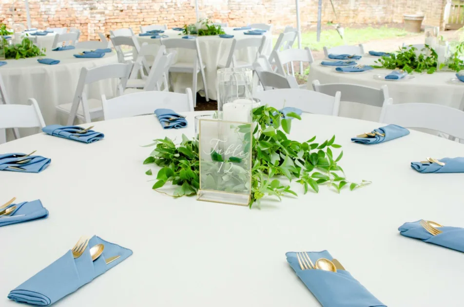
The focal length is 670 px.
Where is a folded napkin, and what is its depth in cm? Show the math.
Pixel: (72, 133)
Endpoints: (42, 128), (104, 137)
Apparent size = √((104 - 42)² + (137 - 128)²) = 63 px
Actual size ≈ 24.3 cm
Distance = focal length × actual size / apparent size = 670 × 24.3 / 63 = 258.4 cm
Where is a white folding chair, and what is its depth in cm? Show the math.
Pixel: (146, 104)
Endpoints: (103, 107), (192, 99)
Apparent size = √((192 - 103)² + (107 - 99)²) = 89 px
Actual size ≈ 41.9 cm
Distance = focal length × actual size / apparent size = 670 × 41.9 / 89 = 315.4 cm
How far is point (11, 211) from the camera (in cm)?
204.4
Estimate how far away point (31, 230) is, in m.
2.00
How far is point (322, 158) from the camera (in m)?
2.29
